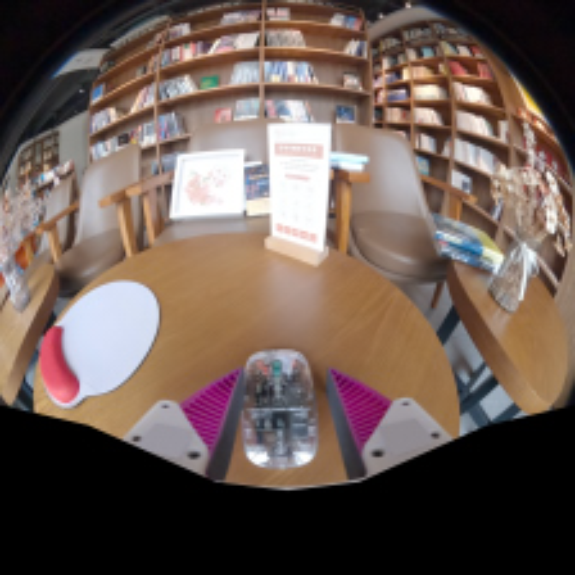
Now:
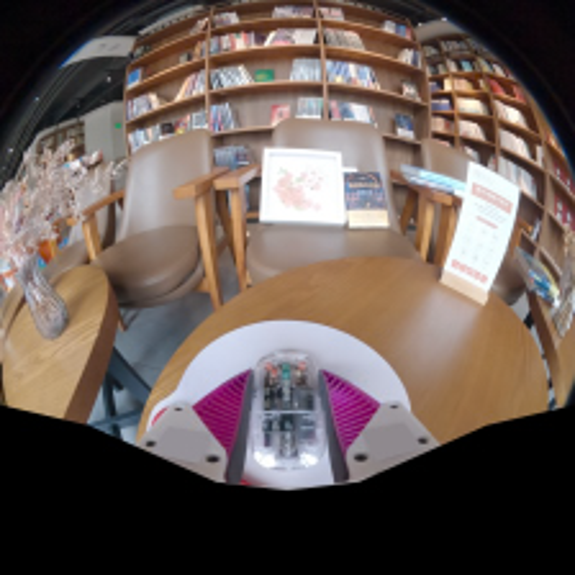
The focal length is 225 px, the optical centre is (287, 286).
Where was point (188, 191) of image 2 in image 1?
[107, 200]
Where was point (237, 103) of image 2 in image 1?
[184, 111]
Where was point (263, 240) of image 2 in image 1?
[170, 233]
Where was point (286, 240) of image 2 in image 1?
[184, 232]
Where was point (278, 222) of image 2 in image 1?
[186, 217]
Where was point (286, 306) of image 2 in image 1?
[126, 274]
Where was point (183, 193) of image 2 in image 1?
[106, 202]
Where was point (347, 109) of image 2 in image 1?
[283, 106]
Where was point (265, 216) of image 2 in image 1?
[175, 214]
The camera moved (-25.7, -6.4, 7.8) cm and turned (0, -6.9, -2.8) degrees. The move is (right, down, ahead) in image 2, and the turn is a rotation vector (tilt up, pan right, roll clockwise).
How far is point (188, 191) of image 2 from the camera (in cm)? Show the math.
In image 1: (107, 200)
Lens distortion: too large to triangulate
Depth by eye ≈ 49.8 cm
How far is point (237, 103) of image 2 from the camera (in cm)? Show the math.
In image 1: (184, 111)
Lens distortion: too large to triangulate
Depth by eye ≈ 142.6 cm
